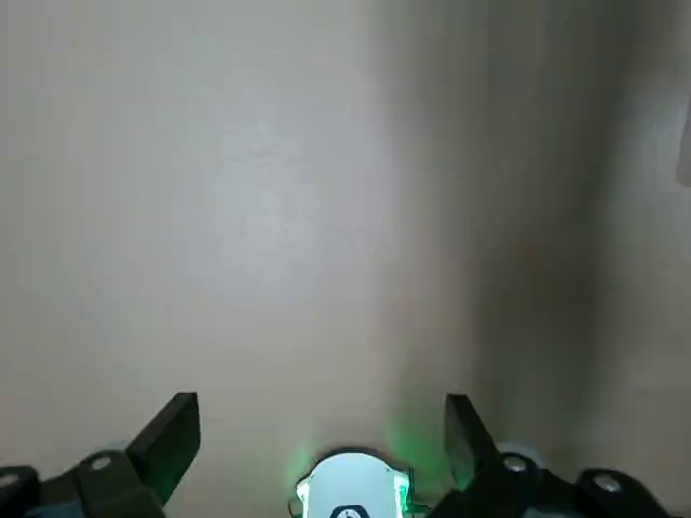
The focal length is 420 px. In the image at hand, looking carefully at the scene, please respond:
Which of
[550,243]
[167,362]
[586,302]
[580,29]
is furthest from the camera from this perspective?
[167,362]

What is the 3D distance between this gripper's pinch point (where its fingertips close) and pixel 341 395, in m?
0.500

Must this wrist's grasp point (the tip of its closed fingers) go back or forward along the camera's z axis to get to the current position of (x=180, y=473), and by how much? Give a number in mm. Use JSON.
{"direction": "back", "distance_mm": 30}

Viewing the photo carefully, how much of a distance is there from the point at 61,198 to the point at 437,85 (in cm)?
47.0

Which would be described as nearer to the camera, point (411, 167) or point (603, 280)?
point (411, 167)

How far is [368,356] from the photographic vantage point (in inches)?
23.84

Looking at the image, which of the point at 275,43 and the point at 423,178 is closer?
the point at 275,43

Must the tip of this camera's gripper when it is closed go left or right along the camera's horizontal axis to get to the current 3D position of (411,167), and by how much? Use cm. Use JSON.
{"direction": "right", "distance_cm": 8.5}

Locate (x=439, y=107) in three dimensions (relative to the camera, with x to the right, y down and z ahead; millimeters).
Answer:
(104, -177, 470)

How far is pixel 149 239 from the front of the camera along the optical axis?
1.752 ft

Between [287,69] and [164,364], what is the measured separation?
0.442 m

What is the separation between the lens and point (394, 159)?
1.618ft

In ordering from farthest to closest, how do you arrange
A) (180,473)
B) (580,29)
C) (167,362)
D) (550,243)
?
(167,362), (550,243), (580,29), (180,473)

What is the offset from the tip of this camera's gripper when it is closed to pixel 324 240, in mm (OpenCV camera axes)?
(-21, -82, 378)

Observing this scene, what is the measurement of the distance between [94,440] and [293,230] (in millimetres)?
497

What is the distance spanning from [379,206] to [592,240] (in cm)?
27.8

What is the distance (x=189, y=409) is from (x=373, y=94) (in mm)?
414

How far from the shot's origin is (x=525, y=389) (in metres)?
0.629

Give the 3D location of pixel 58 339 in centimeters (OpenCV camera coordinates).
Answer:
(-41.4, 10.7, 59.6)

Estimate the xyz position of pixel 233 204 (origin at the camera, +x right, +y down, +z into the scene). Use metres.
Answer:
(-0.140, -0.074, 0.515)

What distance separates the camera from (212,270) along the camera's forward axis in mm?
551

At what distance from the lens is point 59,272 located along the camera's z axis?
553 millimetres

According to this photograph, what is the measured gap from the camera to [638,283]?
1.829 feet

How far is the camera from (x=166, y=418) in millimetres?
121

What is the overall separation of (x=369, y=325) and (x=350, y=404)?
14.4cm

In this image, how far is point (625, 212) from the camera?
0.518 metres

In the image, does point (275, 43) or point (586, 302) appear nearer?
point (275, 43)
